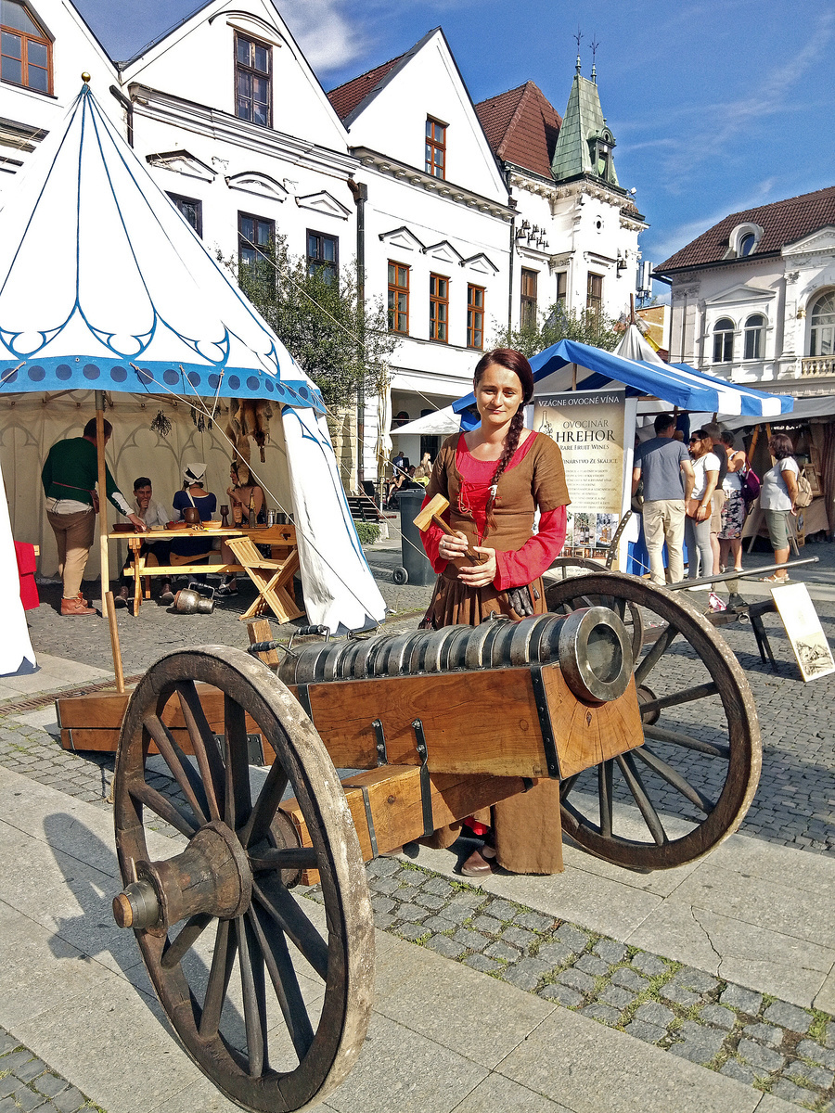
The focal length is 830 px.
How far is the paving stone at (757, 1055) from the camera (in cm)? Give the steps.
Edges: (738, 1045), (781, 1067)
Physical span ≈ 12.3 cm
Apparent span = √((781 - 738)² + (1067 - 1045)²) = 48 px
Depth = focal length · physical span / apparent span = 830 · 12.3 / 48 = 212.7 cm
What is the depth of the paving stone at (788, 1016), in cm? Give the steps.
Edges: (766, 1008), (809, 1026)
Physical span ≈ 12.7 cm
Apparent span = √((809 - 766)² + (1026 - 1008)²) = 47 px
Depth = focal length · physical span / apparent span = 830 · 12.7 / 47 = 224.3 cm
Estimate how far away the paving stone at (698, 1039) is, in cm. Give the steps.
Edges: (678, 1031), (719, 1049)
Physical span ≈ 11.6 cm
Apparent span = √((719 - 678)² + (1049 - 1031)²) = 45 px
Depth = focal length · physical span / apparent span = 830 · 11.6 / 45 = 214.0 cm
